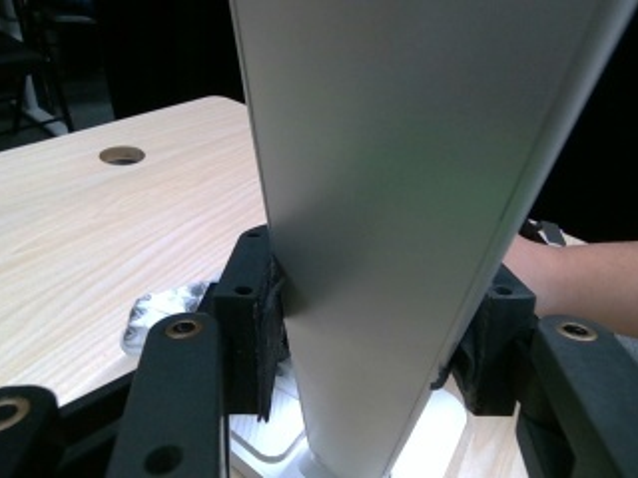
> Am I right that the spot at pixel (32, 78) is closer to the camera than the spot at pixel (429, 50), or not?
(a) Yes (b) No
b
> Are the camera and the spot at pixel (252, 379) more than 3.9 cm apart?
(a) Yes (b) No
a
> Estimate the distance from the camera to the spot at pixel (453, 239).
(a) 6 cm (b) 4 cm (c) 2 cm
a
> Which has the larger distance to the camera, the spot at pixel (539, 333) or the spot at pixel (140, 140)?
(a) the spot at pixel (539, 333) (b) the spot at pixel (140, 140)
b
> How far into the scene is the spot at pixel (308, 160), counting from the camera?
(a) 14 cm (b) 3 cm (c) 28 cm (d) 7 cm
d
